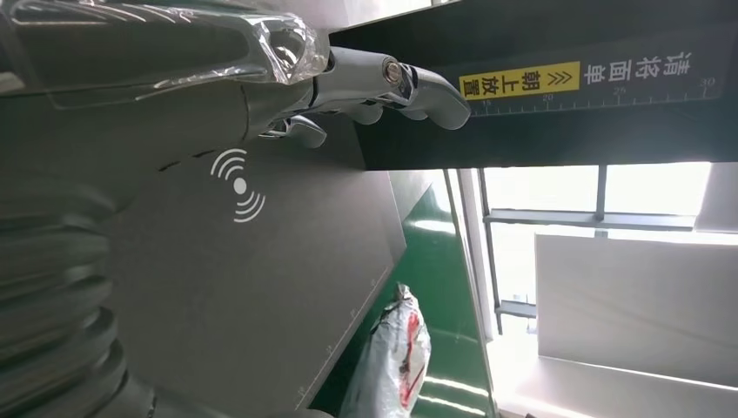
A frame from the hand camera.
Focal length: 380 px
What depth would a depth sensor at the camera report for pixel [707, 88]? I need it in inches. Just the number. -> 10.2
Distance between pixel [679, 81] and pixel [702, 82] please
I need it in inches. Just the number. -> 0.5
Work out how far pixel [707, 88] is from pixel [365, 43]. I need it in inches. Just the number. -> 10.7
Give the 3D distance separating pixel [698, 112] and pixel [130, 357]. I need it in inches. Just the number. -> 15.8
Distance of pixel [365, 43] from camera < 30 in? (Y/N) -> Y
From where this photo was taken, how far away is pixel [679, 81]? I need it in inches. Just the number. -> 10.4
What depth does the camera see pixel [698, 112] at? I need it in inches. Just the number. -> 10.5
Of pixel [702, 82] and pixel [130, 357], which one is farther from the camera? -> pixel [702, 82]
